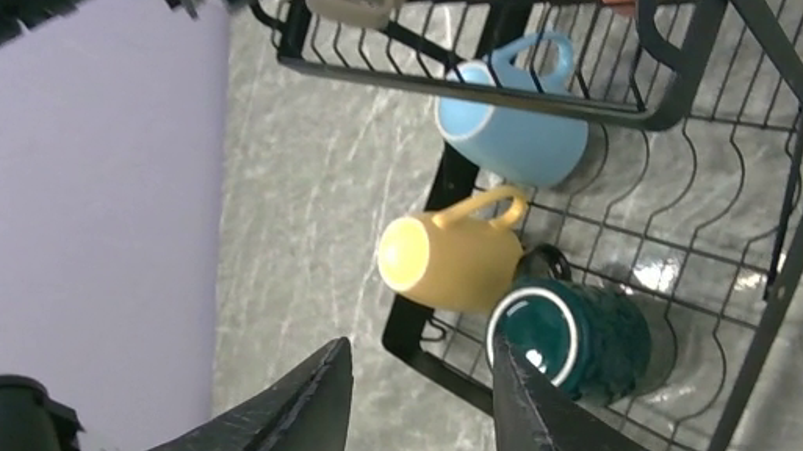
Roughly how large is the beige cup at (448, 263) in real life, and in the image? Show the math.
Real size: about 11.6 cm
Opposite edges: (386, 284), (519, 240)
Apparent size = sqrt((519 - 386)^2 + (284 - 240)^2) = 140 px
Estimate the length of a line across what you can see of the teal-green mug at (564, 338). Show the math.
Real size: about 11.4 cm
Opposite edges: (488, 323), (649, 355)
Apparent size = sqrt((649 - 488)^2 + (355 - 323)^2) = 164 px
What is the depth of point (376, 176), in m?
0.694
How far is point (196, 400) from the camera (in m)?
0.895
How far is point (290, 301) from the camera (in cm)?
78.3
